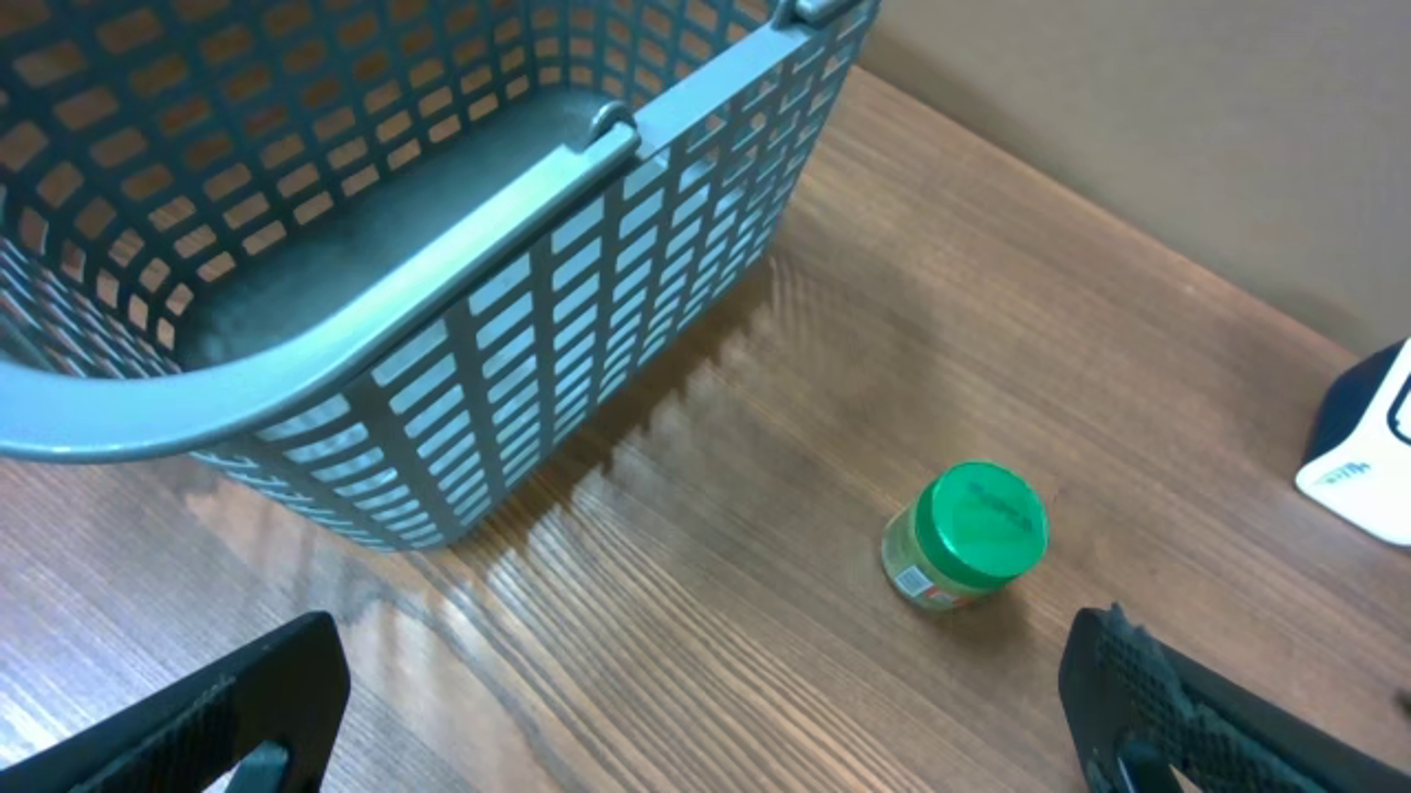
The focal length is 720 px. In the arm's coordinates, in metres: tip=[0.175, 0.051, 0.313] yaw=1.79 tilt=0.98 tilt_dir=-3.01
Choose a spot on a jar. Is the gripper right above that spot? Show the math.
Jar: at (966, 536)
Spot straight below the gripper: (624, 761)
Error right in the image ≈ 0.170 m
Error up in the image ≈ 0.105 m
Image right, in the arm's axes = (cos(yaw), sin(yaw)) = (cos(1.79), sin(1.79)) = (-0.217, 0.976)
Image up, in the arm's axes = (-sin(yaw), cos(yaw)) = (-0.976, -0.217)
Move = error right × image right + error up × image up = 0.170 × (-0.217, 0.976) + 0.105 × (-0.976, -0.217) = (-0.139, 0.143) m
Target = tip + move = (0.175, 0.051) + (-0.139, 0.143) = (0.036, 0.194) m
Distance to move = √((-0.139)² + 0.143²) = 0.199 m
Lined up (within 0.02 m)? 0.199 ≥ 0.02, so no
